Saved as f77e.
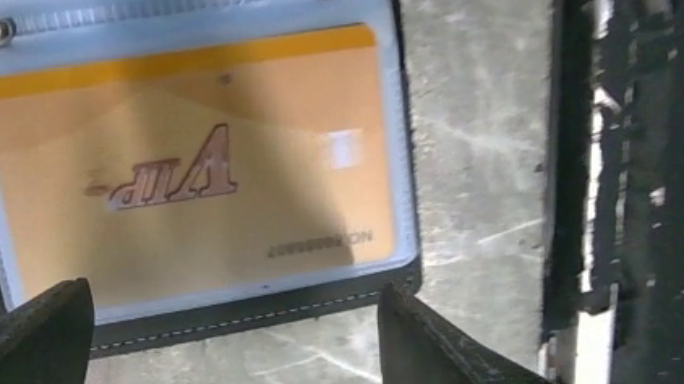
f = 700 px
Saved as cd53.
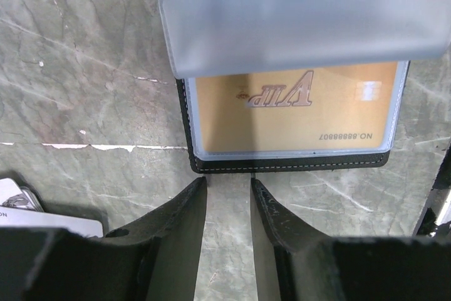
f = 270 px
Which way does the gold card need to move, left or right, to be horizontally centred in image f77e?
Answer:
right
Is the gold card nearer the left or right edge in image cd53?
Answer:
right
